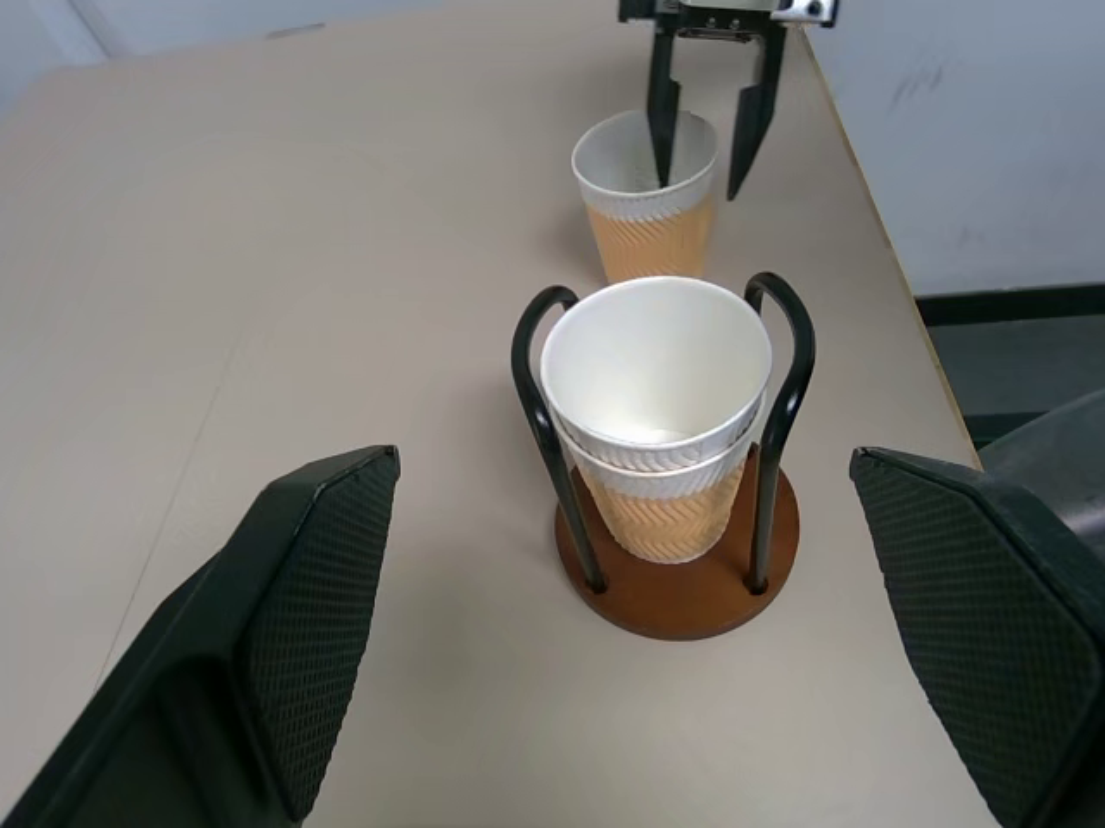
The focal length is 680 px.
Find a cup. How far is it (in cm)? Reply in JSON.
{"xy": [650, 228], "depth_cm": 33.3}
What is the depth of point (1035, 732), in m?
0.07
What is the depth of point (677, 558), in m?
0.28
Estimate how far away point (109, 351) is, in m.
0.44
